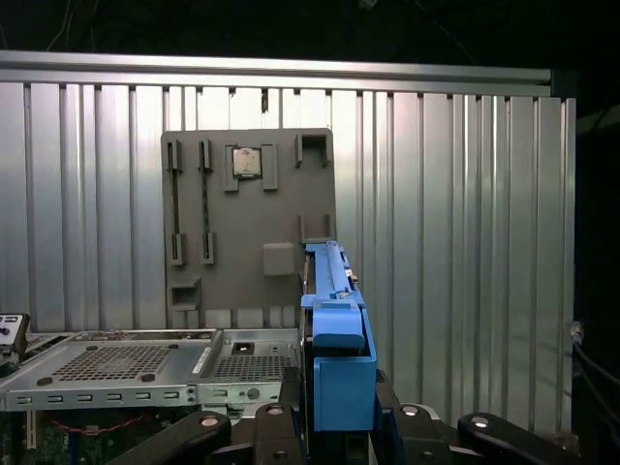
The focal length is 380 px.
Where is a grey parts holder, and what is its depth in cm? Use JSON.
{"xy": [250, 194], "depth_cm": 46.1}
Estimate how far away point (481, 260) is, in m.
0.500
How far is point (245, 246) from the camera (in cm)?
46.2
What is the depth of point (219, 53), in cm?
123.2
